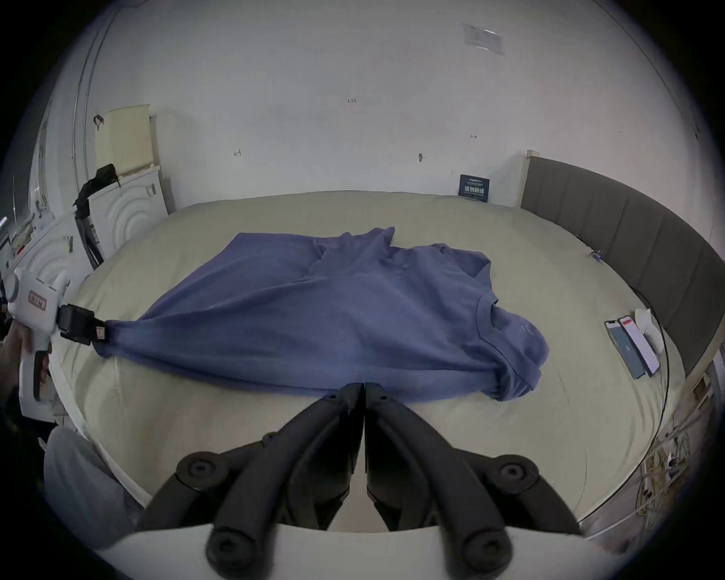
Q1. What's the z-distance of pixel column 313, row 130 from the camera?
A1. 83.7 centimeters

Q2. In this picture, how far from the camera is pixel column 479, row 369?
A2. 18.6 centimeters

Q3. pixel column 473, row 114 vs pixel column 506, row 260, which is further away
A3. pixel column 473, row 114

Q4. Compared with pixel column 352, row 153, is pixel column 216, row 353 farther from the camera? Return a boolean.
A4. false

